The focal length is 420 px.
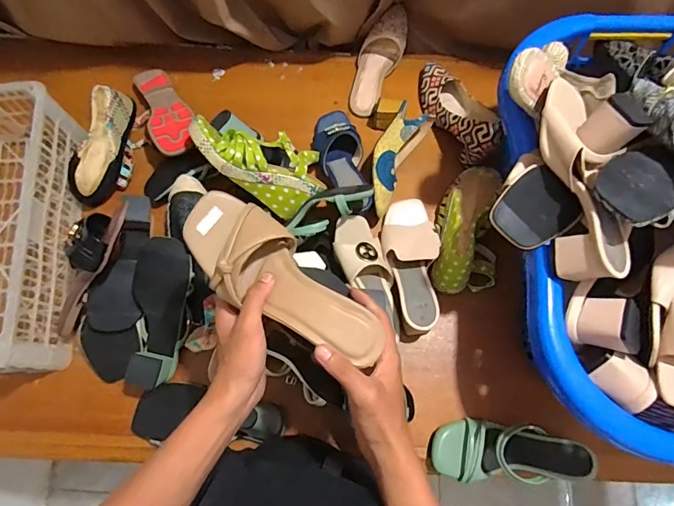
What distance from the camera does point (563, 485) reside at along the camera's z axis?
1.284 metres

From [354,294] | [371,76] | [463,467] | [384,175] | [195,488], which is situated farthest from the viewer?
[371,76]

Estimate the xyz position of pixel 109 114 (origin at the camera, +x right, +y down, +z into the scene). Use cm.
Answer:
(-39.5, -24.0, 72.7)

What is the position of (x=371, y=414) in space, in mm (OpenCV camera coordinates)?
(30, 143, 370)

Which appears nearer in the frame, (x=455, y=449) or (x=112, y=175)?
(x=455, y=449)

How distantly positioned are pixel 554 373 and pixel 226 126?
24.67 inches

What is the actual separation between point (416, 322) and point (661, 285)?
0.305 metres

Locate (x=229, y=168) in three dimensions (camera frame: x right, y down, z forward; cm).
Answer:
(-17.1, -13.4, 66.2)

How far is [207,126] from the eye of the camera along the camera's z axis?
26.84 inches

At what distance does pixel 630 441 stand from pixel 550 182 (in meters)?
0.298

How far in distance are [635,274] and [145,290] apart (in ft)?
2.234

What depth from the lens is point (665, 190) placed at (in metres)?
0.442

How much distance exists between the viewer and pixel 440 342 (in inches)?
27.39

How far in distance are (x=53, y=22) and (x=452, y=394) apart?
98.1cm

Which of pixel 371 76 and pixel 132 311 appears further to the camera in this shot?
pixel 371 76

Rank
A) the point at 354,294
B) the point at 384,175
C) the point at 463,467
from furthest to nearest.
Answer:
the point at 384,175 → the point at 463,467 → the point at 354,294

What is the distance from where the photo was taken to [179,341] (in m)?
0.657

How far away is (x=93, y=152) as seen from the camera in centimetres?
72.1

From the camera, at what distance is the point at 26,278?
25.71 inches

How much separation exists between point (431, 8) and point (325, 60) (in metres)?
0.222

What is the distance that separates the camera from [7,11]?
788 mm

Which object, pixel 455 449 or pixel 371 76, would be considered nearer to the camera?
pixel 455 449

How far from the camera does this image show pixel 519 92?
0.504 meters
